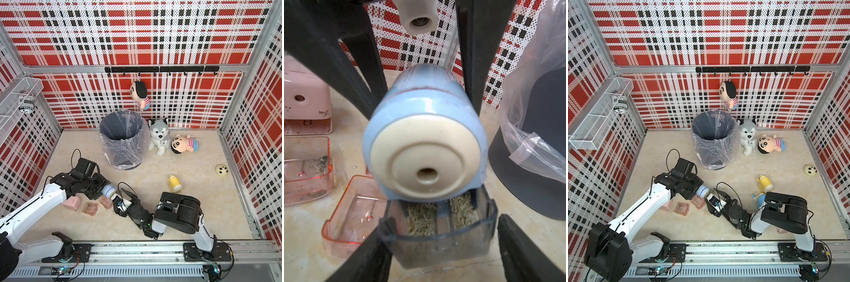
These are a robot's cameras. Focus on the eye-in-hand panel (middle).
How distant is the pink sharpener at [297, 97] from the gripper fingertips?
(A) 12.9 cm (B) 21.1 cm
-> (B)
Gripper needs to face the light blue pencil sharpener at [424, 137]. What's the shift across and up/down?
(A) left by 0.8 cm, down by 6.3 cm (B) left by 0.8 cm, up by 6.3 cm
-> (B)
